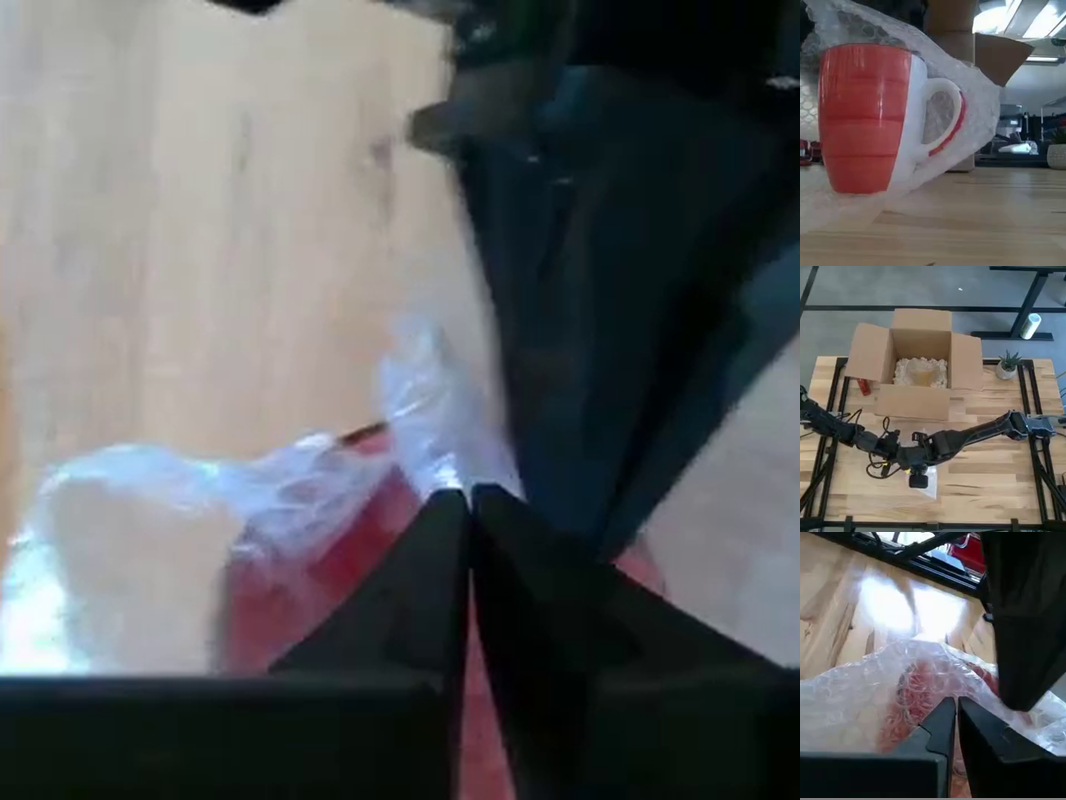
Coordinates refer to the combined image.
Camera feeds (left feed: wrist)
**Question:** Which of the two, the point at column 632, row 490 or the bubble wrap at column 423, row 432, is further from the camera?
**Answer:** bubble wrap at column 423, row 432

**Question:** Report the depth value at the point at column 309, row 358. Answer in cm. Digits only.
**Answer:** 25.8

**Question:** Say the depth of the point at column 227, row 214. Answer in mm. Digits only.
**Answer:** 268

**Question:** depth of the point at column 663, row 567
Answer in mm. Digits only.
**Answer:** 241

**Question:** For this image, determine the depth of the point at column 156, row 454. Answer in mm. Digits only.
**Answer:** 255

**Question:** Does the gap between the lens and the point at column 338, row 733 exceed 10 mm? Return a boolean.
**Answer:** true

